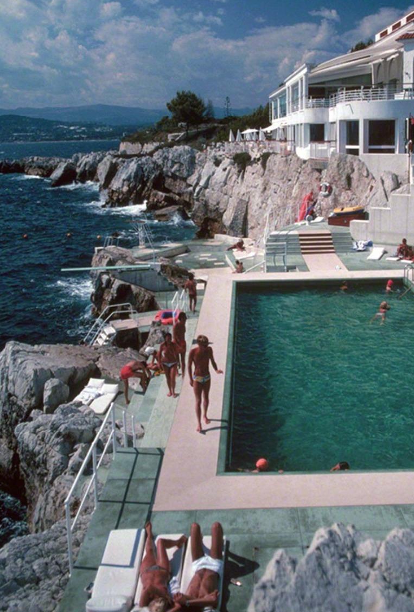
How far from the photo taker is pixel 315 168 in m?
32.4

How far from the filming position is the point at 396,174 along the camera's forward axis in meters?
26.5

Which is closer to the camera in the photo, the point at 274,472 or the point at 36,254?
the point at 274,472

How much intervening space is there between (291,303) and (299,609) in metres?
14.2

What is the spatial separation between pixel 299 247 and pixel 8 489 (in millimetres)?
13389

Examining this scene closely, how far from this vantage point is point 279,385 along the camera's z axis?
12637 mm

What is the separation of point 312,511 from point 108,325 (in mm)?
13585

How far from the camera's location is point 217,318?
15.4 meters

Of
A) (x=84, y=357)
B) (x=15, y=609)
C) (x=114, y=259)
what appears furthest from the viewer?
(x=114, y=259)

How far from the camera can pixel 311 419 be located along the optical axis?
1121cm

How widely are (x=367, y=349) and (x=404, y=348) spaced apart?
2.92ft

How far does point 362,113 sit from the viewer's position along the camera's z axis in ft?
95.1

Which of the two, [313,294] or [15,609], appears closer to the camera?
[15,609]

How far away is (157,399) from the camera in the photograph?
1145 centimetres

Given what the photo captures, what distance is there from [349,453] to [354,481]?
1553mm

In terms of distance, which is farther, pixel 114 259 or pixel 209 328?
pixel 114 259

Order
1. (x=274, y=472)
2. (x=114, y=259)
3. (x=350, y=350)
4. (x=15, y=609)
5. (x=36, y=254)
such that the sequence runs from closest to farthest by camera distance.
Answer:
(x=15, y=609) < (x=274, y=472) < (x=350, y=350) < (x=114, y=259) < (x=36, y=254)

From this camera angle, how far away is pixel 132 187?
65661 mm

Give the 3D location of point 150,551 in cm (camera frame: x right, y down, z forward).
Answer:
(-62, 272, 690)

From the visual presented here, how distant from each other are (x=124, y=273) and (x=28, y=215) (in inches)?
1672

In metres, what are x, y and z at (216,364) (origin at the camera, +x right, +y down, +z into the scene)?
(0.19, 1.13, 11.80)

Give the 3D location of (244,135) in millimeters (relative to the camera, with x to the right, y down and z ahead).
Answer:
(3879, -17440, 59114)

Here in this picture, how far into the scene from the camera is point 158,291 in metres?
24.0
